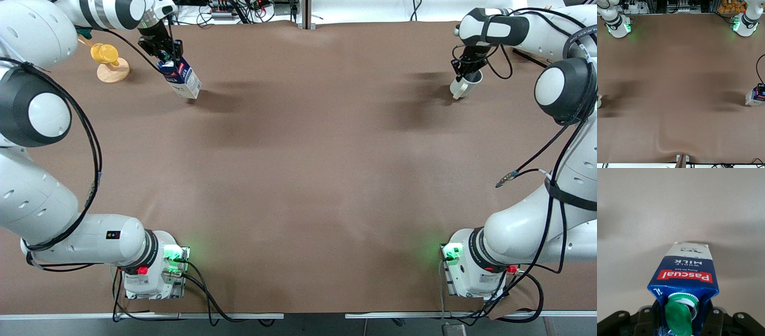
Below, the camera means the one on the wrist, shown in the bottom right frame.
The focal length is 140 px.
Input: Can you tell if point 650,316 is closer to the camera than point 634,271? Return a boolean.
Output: true
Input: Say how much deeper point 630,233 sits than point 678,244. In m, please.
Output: 0.103 m
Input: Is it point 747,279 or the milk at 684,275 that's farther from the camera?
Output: point 747,279
